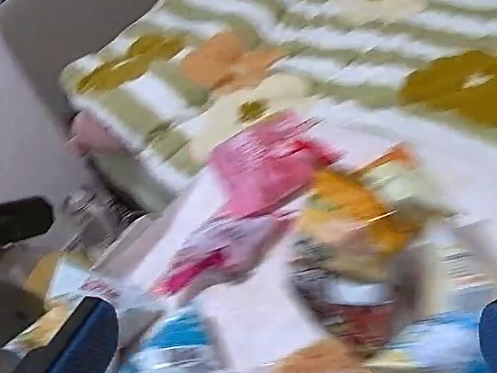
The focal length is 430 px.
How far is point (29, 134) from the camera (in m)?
1.231
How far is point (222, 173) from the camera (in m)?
0.446
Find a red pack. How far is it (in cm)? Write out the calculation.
Pixel: (269, 161)
Edge pixels: (248, 127), (291, 198)
Span in the image = sqrt((291 - 248)^2 + (198 - 127)^2) = 83 px
True span ≈ 8.7 cm
Distance from the camera = focal length * true span / span in the image = 430 * 8.7 / 83 = 45.1 cm
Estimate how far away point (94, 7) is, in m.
1.167
